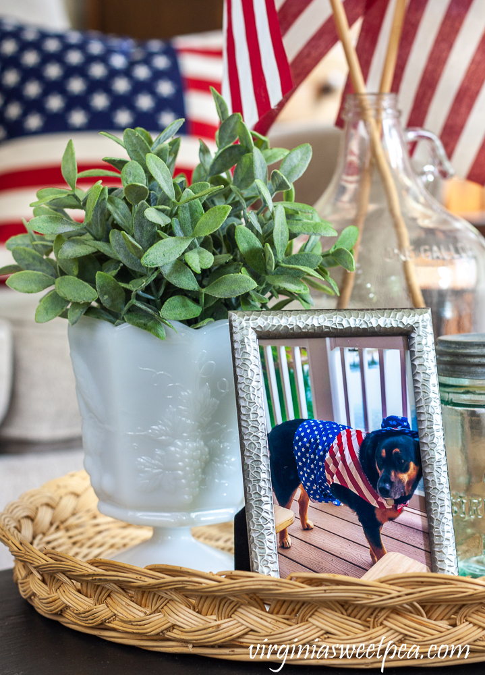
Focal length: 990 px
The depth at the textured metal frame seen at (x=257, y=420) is 61 cm.
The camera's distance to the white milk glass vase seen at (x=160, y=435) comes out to 66 cm.
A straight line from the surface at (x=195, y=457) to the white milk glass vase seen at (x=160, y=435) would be 3 cm long.
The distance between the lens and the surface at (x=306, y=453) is 61 cm.
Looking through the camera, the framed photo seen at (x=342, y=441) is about 61 cm away.
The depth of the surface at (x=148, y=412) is 65 cm.
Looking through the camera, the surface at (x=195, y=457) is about 66 cm away.
